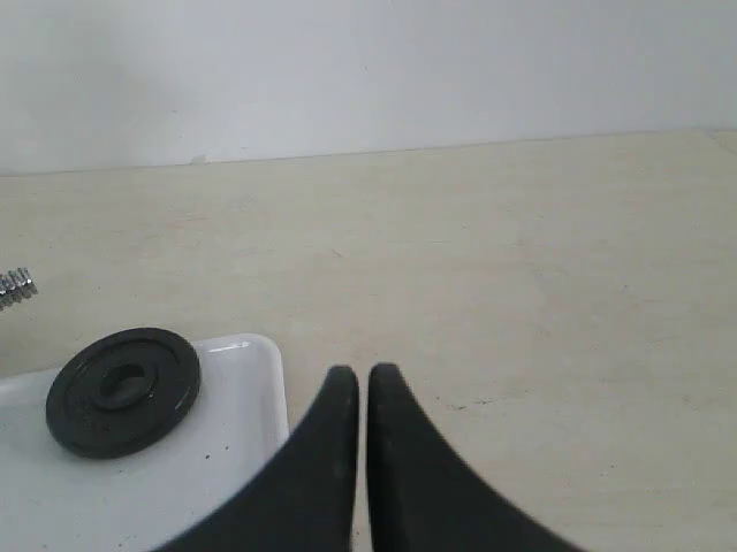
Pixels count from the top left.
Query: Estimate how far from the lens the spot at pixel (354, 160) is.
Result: About 25.8 inches
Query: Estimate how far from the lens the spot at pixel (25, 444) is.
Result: About 13.4 inches
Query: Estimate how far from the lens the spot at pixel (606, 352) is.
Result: About 14.3 inches
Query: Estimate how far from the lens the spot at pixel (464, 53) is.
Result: About 23.4 inches
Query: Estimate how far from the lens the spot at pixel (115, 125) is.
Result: About 25.7 inches
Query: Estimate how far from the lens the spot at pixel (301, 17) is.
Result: About 22.7 inches
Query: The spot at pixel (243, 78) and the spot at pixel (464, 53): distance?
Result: About 9.3 inches
